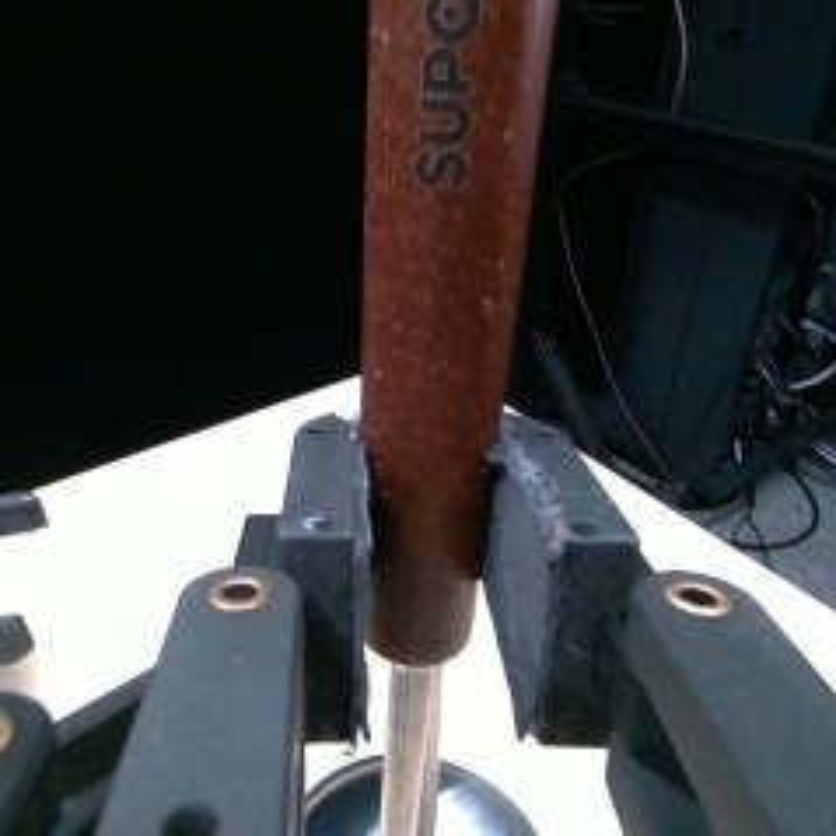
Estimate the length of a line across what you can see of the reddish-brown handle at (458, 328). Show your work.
Physical size ≈ 1.6 cm
Edges: (366, 323), (512, 332)
Size in the image = √((512 - 366)² + (332 - 323)²) = 146 px
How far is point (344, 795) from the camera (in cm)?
38.0
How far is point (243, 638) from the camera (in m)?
0.06
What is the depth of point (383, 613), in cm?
10.1
